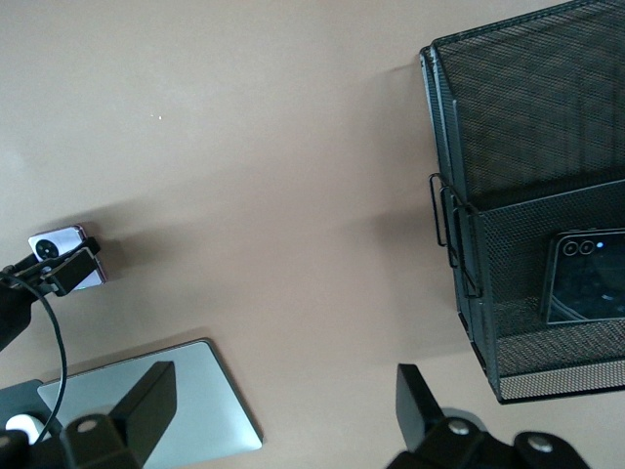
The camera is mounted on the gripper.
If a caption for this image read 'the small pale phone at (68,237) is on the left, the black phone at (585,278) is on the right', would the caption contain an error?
no

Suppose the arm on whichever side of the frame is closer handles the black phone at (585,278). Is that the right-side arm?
yes

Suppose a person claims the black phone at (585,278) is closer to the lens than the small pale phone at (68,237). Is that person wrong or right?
right

